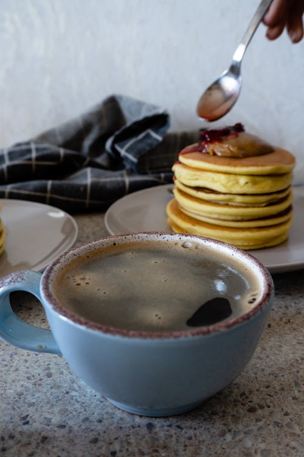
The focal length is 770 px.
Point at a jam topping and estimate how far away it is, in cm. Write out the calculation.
Position in the image: (230, 143)
Opposite edges: (185, 148), (272, 147)
Size in pixels = sqrt((272 - 185)**2 + (148 - 147)**2) = 87 px
Real size ~ 7.0 cm
Depth = focal length * real size / size in pixels = 770 * 7.0 / 87 = 62.0 cm
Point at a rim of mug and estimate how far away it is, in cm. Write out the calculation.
Position in the image: (157, 334)
Opposite edges: (41, 283), (272, 288)
Size in pixels = sqrt((272 - 41)**2 + (288 - 283)**2) = 231 px
Real size ~ 12.8 cm
Depth = focal length * real size / size in pixels = 770 * 12.8 / 231 = 42.7 cm
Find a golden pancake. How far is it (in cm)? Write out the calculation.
Position in the image: (226, 231)
Opposite edges: (169, 219), (284, 240)
Size in pixels = sqrt((284 - 169)**2 + (240 - 219)**2) = 117 px
Real size ~ 9.2 cm
Depth = focal length * real size / size in pixels = 770 * 9.2 / 117 = 60.5 cm
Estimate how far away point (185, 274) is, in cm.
45.1
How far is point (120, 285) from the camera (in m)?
0.44
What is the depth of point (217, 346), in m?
0.40
